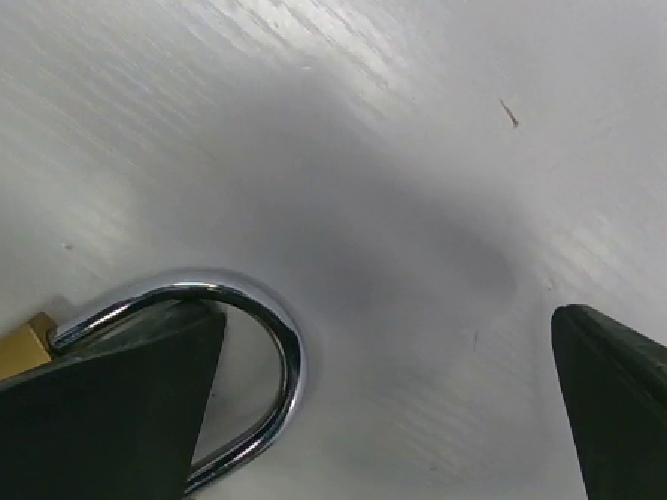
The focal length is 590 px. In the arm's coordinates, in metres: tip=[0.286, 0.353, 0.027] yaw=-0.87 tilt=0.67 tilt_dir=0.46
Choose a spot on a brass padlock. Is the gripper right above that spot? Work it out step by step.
Brass padlock: pixel (36, 341)
Going straight down, the gripper lands at: (377, 300)
Gap right in the image ≈ -0.082 m
Gap up in the image ≈ -0.003 m
Image right, in the arm's axes = (cos(yaw), sin(yaw)) = (cos(-0.87), sin(-0.87)) = (0.645, -0.764)
Image up, in the arm's axes = (-sin(yaw), cos(yaw)) = (0.764, 0.645)
Move = gap right × image right + gap up × image up = -0.082 × (0.645, -0.764) + (-0.003) × (0.764, 0.645) = (-0.055, 0.061) m
New position = tip + move = (0.286, 0.353) + (-0.055, 0.061) = (0.231, 0.414) m
Distance to move = √((-0.055)² + 0.061²) = 0.082 m
Lined up (within 0.02 m)? 0.082 ≥ 0.02, so no
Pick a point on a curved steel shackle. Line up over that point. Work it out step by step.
Curved steel shackle: pixel (209, 284)
Going straight down, the gripper lands at: (377, 300)
Gap right in the image ≈ -0.043 m
Gap up in the image ≈ 0.006 m
Image right, in the arm's axes = (cos(yaw), sin(yaw)) = (cos(-0.87), sin(-0.87)) = (0.645, -0.764)
Image up, in the arm's axes = (-sin(yaw), cos(yaw)) = (0.764, 0.645)
Move = gap right × image right + gap up × image up = -0.043 × (0.645, -0.764) + 0.006 × (0.764, 0.645) = (-0.023, 0.037) m
New position = tip + move = (0.286, 0.353) + (-0.023, 0.037) = (0.263, 0.390) m
Distance to move = √((-0.023)² + 0.037²) = 0.044 m
Lined up already (within 0.02 m)? 0.044 ≥ 0.02, so no
